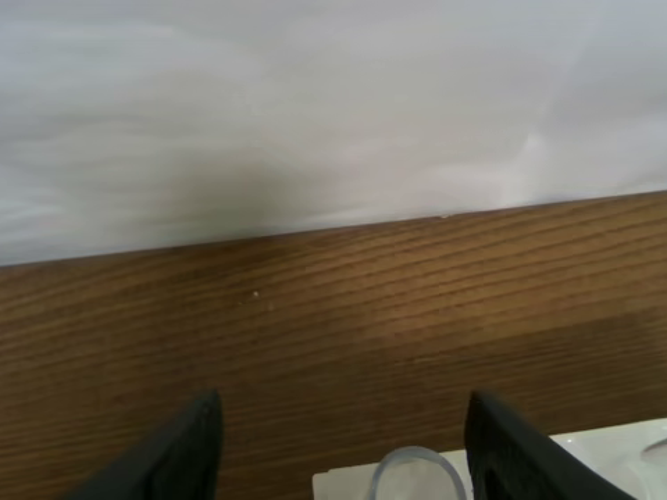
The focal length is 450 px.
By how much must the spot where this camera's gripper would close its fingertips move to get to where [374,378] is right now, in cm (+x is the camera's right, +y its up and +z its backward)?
(1.8, -2.6, -12.0)

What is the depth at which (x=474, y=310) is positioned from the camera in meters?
0.236

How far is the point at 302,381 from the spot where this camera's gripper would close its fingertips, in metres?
0.125

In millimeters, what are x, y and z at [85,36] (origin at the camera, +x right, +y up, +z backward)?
(-86, 74, -156)

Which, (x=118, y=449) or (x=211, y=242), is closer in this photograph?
(x=118, y=449)

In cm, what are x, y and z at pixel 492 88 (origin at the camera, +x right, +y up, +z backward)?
(7.1, 7.2, -20.0)

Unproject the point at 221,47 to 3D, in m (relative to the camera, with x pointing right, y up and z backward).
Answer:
(-0.041, 0.075, -0.167)

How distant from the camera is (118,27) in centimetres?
15.5

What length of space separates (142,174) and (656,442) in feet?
0.714

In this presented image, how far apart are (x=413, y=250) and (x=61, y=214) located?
188 mm

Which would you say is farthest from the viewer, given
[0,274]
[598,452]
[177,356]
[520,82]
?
[0,274]

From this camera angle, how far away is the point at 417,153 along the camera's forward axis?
227mm

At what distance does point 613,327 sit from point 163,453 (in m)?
0.237

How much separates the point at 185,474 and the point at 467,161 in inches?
8.01

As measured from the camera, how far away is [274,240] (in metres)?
0.263

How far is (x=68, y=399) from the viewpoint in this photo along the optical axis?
0.213 meters

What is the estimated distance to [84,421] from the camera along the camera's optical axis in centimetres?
20.7

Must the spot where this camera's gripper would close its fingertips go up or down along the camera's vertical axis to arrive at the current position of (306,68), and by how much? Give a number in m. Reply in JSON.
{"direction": "up", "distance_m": 0.108}

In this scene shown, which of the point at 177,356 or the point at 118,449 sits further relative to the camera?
the point at 177,356

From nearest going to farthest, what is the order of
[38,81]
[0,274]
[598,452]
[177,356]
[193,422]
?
[193,422]
[598,452]
[38,81]
[177,356]
[0,274]

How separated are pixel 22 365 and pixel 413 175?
0.219 meters

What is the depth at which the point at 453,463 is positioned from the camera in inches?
4.32

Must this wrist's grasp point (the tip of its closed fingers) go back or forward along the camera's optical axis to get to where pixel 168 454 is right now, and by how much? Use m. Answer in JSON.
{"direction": "back", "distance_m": 0.024}

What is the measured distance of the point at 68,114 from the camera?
18.1 centimetres

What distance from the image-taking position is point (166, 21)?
0.156m

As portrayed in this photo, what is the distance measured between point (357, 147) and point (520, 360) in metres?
0.132

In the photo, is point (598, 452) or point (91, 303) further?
point (91, 303)
